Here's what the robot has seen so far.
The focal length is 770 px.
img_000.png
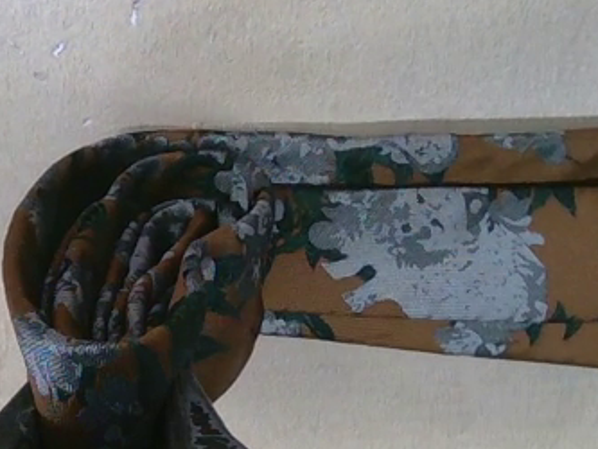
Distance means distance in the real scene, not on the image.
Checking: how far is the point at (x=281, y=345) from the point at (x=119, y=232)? 7.0 centimetres
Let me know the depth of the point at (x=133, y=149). 17.0 centimetres
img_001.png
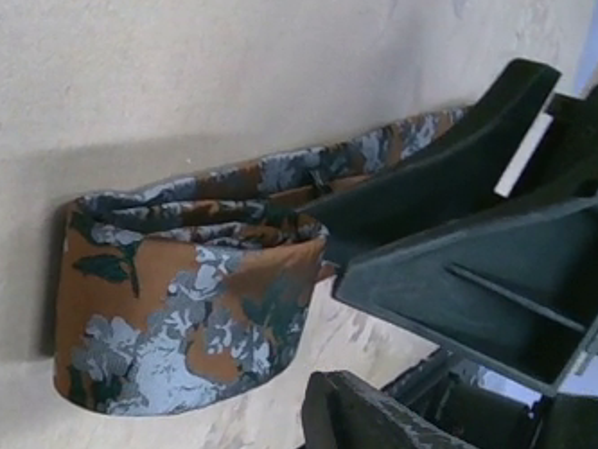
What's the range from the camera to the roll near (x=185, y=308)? 20.2 centimetres
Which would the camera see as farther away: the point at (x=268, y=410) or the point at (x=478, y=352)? the point at (x=268, y=410)
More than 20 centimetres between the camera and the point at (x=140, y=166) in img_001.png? yes
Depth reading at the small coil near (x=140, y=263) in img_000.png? 15.2 centimetres
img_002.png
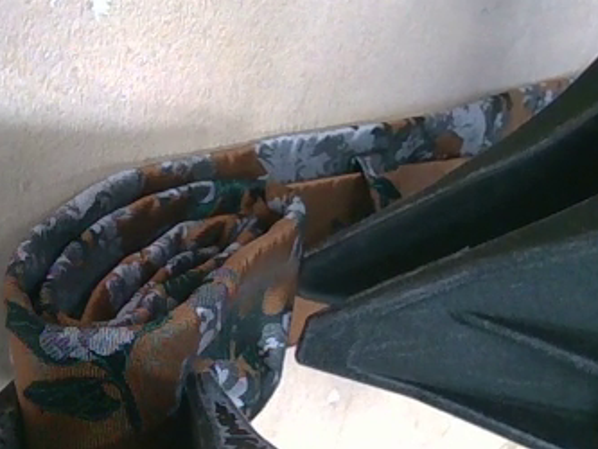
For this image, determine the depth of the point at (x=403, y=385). 18.6 centimetres
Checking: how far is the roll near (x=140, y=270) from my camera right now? 15.0 centimetres
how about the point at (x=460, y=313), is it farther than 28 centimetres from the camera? no
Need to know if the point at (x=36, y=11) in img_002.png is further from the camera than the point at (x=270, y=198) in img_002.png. no
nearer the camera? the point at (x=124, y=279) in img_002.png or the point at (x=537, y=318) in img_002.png the point at (x=124, y=279) in img_002.png
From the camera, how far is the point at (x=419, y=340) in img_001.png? 56.2 centimetres
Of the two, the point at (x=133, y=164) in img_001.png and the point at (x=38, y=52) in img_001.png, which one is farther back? the point at (x=133, y=164) in img_001.png
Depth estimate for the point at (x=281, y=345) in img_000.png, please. 21.2 centimetres
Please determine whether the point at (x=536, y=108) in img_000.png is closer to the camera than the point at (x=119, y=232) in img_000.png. no
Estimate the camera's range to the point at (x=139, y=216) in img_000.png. 16.4 centimetres
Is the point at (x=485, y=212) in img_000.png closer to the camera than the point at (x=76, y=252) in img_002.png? no
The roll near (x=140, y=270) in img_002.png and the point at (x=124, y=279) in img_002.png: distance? 0.5 centimetres
